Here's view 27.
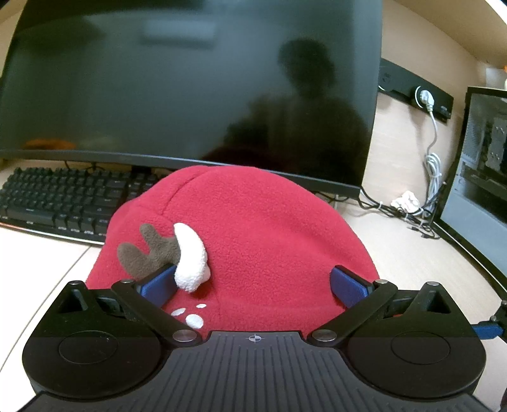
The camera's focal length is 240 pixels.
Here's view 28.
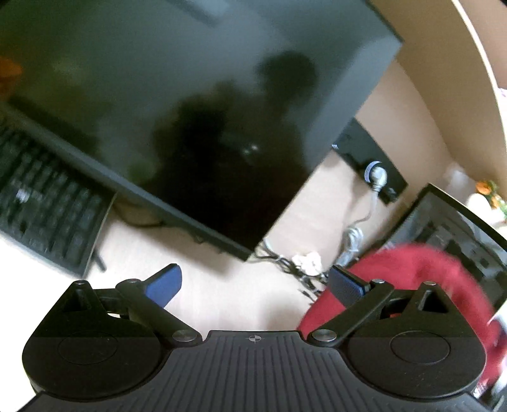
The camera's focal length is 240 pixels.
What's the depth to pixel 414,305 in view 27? It's roughly 0.068 m from the lens.
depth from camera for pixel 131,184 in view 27 The depth is 0.317 m.
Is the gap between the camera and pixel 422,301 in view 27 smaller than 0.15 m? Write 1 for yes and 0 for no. 1
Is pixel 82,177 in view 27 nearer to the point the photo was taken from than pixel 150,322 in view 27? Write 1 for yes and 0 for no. 0
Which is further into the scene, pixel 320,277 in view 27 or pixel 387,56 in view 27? Pixel 387,56 in view 27 is deeper.
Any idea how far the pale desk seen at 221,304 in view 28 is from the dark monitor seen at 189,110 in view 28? 0.267 m or so.
